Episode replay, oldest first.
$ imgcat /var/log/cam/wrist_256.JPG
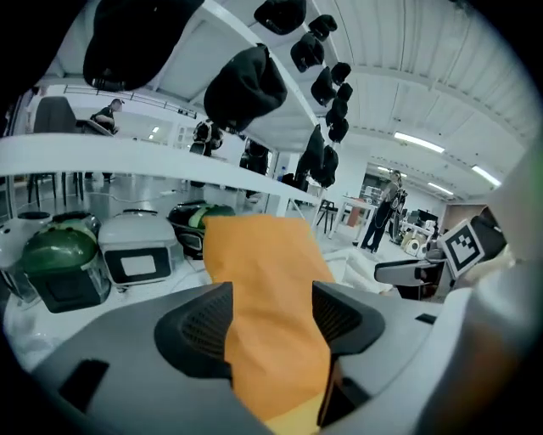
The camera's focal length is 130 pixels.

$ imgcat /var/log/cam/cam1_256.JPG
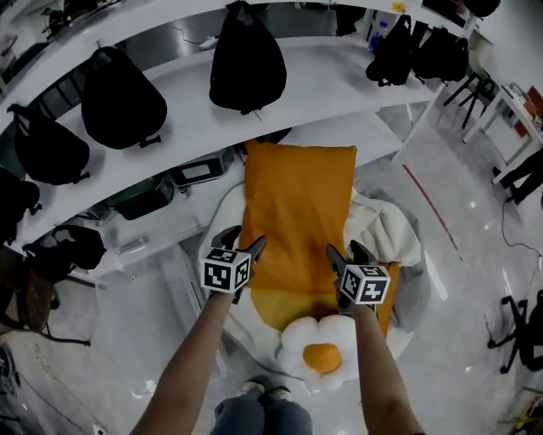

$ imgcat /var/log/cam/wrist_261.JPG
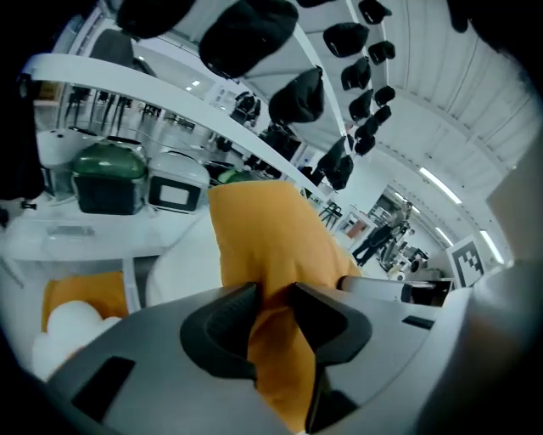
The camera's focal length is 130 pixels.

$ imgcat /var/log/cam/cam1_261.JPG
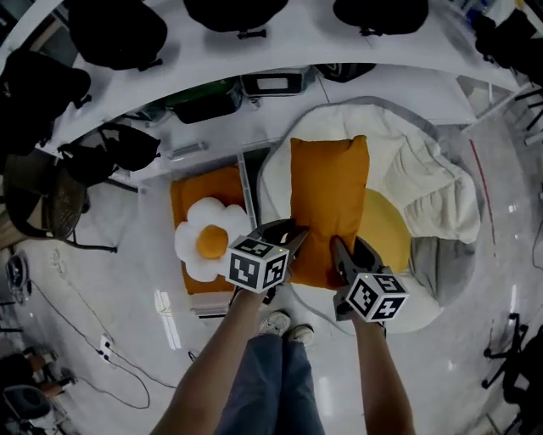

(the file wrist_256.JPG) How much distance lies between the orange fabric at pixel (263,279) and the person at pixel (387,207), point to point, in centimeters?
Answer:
Straight line: 242.5 cm.
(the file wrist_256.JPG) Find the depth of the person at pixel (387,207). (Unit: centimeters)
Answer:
Looks like 171.0 cm.
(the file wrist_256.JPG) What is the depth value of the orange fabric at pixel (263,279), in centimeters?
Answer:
Its depth is about 23.6 cm.
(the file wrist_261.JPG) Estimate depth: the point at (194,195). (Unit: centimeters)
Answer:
About 55.3 cm from the camera.
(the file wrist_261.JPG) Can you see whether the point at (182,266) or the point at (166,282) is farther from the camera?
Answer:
The point at (182,266), it's more distant.
